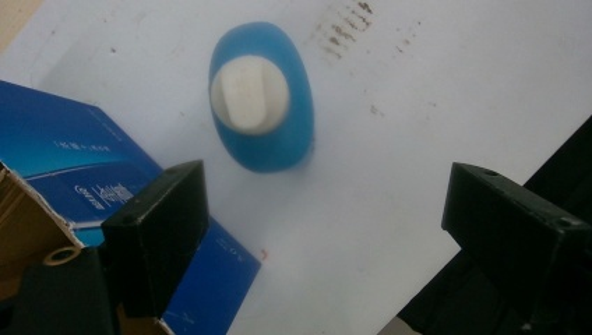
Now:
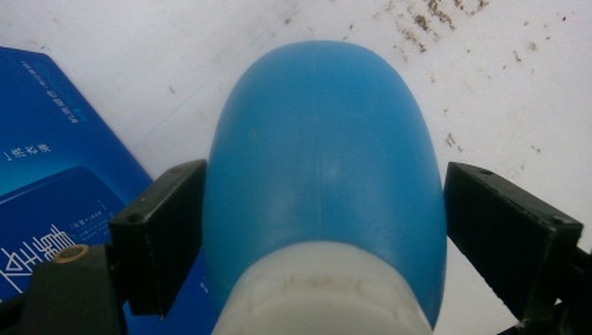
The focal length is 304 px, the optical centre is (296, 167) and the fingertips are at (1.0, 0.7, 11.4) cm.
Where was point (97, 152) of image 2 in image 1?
[135, 158]
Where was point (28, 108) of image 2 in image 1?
[94, 129]
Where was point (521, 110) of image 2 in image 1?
[413, 81]
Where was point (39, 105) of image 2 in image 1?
[100, 129]
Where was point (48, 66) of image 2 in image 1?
[99, 112]
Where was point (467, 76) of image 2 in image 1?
[371, 67]
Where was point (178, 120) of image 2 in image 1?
[188, 133]
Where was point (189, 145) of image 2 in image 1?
[197, 148]
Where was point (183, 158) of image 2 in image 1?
[185, 159]
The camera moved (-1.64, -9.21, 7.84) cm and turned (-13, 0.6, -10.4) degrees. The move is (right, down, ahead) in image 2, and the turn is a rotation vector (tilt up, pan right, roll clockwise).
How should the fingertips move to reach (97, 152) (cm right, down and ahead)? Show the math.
Match in image 1: (135, 158)
Lens distortion: small
Without the rotation = (135, 158) rotated by (13, -0.6, 10.4) degrees = (135, 56)
Shift in y = 56 - 152 = -96 px
Pixels from centre = 56 - 167 = -111 px
Depth = (focal length * move down - pixels from centre * move ahead) / shift = (304 * (-9.21) - (-111) * 7.84) / (-96) = (-2799.84 - (-870.24)) / (-96) = -1929.6 / (-96) = 20.1 cm
Right of the camera = (x - centre x) * depth / focal length = (97 - 296) * 20.1 / 304 = -13.2 cm
Down from the camera = (y - centre y) * depth / focal length = (152 - 167) * 20.1 / 304 = -1.0 cm
From the fingertips = (right, down, depth) - fingertips = (-13.2, -1.0, 20.1) - (1.0, 0.7, 11.4) = (-14.2, -1.7, 8.7) cm
If I closed now, would that point be between the fingertips? no
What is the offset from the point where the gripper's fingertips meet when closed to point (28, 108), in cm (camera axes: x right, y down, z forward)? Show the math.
Match in image 1: (94, 129)
Lens distortion: small
Without the rotation = (94, 129) rotated by (13, -0.6, 10.4) degrees = (92, 15)
Shift in y = 15 - 108 = -93 px
Pixels from centre = 15 - 167 = -152 px
Depth = (focal length * move down - pixels from centre * move ahead) / shift = (304 * (-9.21) - (-152) * 7.84) / (-93) = (-2799.84 - (-1191.68)) / (-93) = -1608.16 / (-93) = 17.3 cm
Right of the camera: about -15.4 cm
Down from the camera: about -3.4 cm
From the fingertips = (right, down, depth) - fingertips = (-15.4, -3.4, 17.3) - (1.0, 0.7, 11.4) = (-16.4, -4.1, 5.9) cm
If I closed now, would that point be between the fingertips? no
